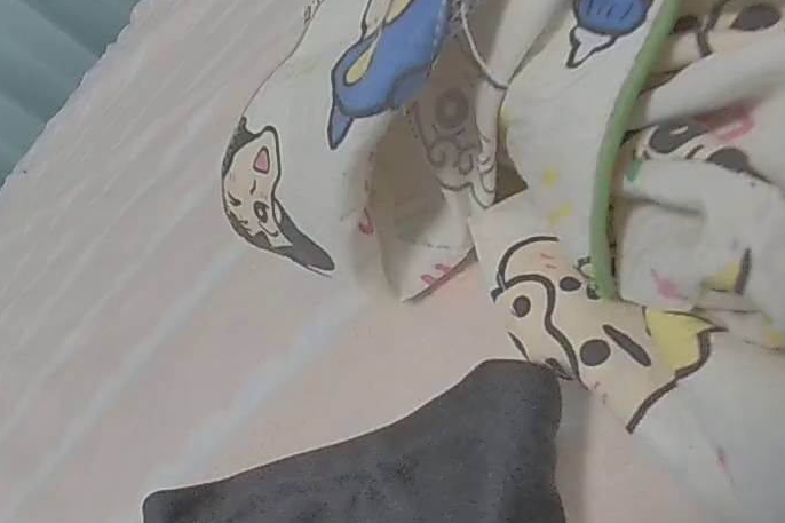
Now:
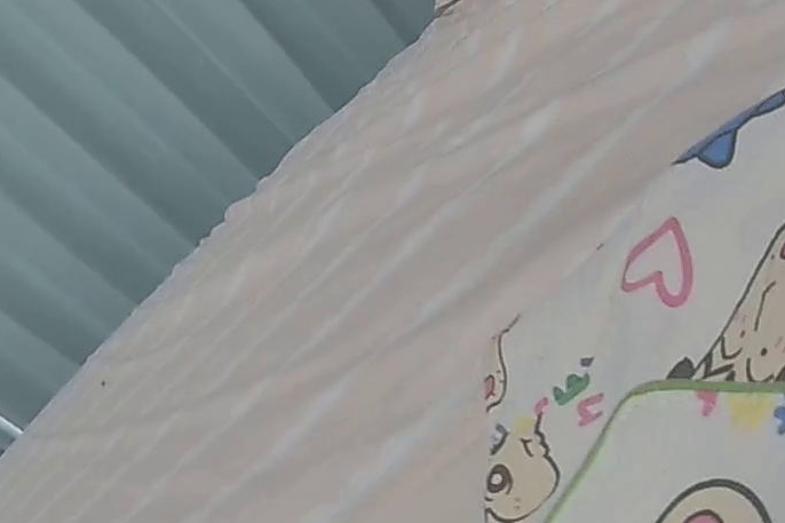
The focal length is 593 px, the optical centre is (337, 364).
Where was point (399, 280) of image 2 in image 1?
[272, 9]
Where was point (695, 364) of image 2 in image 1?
out of view
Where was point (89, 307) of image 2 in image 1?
[7, 138]
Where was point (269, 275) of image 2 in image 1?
[165, 46]
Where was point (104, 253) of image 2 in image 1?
[16, 81]
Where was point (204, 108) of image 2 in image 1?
out of view
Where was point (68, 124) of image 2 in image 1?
out of view
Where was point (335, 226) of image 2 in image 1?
out of view
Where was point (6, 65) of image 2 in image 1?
out of view
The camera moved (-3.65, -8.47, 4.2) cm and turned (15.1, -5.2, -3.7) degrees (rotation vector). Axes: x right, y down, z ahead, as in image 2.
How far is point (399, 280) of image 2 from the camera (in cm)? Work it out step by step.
In image 1: (272, 9)
Lens distortion: too large to triangulate
Depth: about 37.7 cm
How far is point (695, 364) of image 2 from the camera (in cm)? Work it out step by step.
In image 1: out of view, so can't triangulate
Depth: about 11.2 cm
